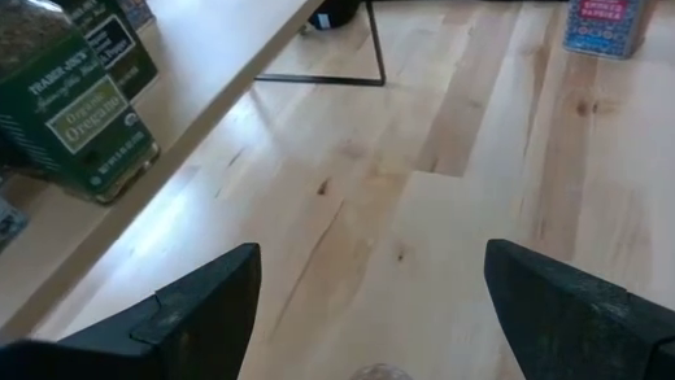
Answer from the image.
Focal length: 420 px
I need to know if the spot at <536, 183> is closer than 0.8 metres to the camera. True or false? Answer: True
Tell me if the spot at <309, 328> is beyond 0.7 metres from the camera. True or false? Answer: False
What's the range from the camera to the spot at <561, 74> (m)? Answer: The spot at <561, 74> is at a depth of 0.417 metres.
